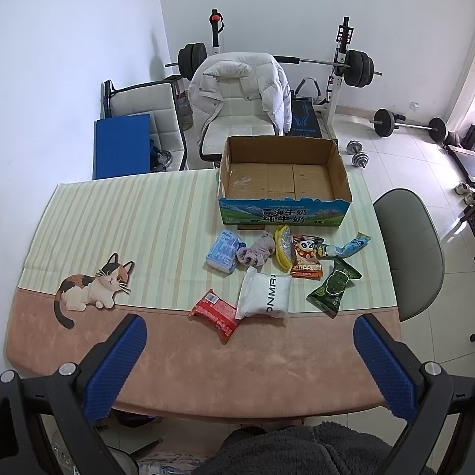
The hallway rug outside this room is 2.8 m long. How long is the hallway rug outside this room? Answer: The hallway rug is 2.8 m long.
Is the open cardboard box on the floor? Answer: No, the open cardboard box is on the table.
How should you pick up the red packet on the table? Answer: Grip it gently by its edge or middle so that the packaging and its contents aren't crushed.
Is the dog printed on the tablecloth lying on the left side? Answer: The animal on the left side of the tablecloth is a cat, not a dog.
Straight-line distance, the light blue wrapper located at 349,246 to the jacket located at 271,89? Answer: 113.0 centimeters
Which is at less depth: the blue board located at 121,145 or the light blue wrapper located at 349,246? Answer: the light blue wrapper
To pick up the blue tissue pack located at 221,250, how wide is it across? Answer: 6.6 centimeters
